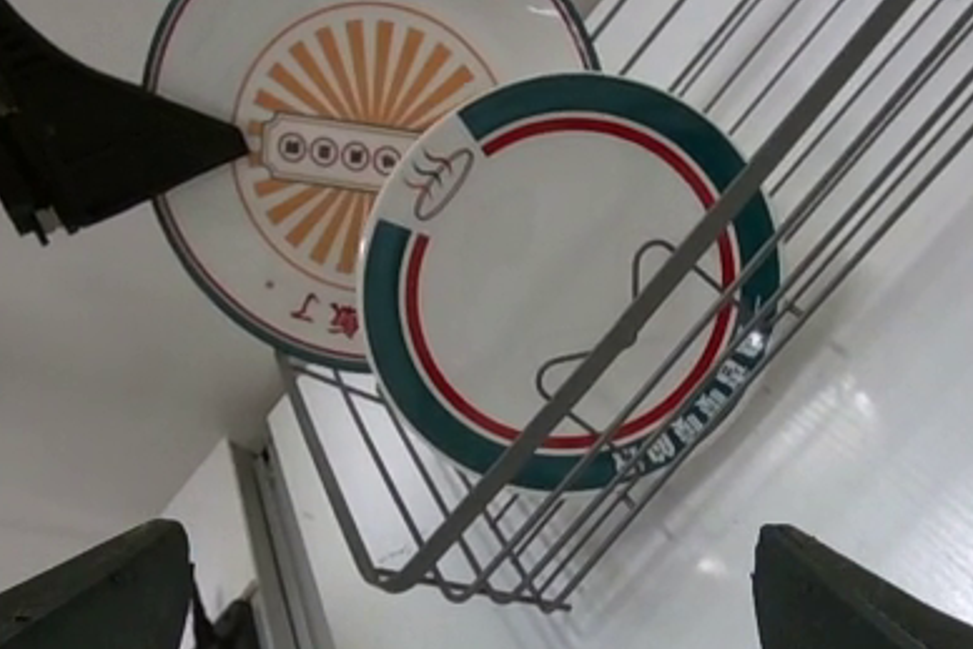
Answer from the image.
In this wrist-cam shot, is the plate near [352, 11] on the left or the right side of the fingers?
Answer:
left
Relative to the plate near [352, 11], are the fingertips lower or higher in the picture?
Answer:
lower
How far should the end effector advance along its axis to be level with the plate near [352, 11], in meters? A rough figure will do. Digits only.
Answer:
0.31
